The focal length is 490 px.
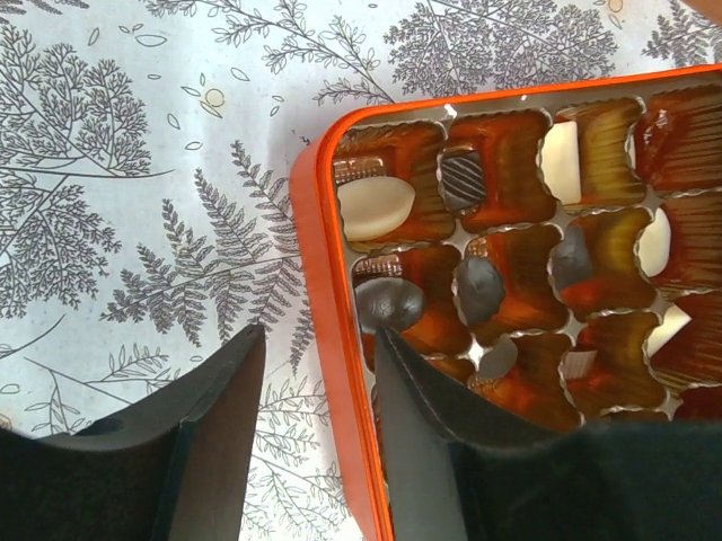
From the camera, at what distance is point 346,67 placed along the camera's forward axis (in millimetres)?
209

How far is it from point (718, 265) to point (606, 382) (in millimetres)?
70

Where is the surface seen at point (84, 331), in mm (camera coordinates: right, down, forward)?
(-110, 24, 184)

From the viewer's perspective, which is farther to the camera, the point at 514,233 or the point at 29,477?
the point at 514,233

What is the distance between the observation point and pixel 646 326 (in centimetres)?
21.2

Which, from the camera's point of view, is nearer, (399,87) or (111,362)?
(111,362)

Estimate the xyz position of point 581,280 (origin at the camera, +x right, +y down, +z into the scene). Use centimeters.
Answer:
(10.0, 0.4, 22.7)

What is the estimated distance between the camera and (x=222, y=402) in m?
0.087

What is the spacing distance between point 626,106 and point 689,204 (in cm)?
6.2

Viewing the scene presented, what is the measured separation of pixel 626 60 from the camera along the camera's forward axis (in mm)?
252

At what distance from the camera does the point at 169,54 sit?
7.37 inches

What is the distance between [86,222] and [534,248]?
17.9 cm

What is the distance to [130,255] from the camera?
0.188 m

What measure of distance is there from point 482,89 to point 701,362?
0.161 m

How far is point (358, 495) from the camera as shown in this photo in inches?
7.65

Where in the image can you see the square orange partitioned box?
[309,237]

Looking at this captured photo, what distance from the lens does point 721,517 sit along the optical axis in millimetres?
32

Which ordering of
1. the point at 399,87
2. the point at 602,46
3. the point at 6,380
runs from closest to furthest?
the point at 6,380 → the point at 399,87 → the point at 602,46
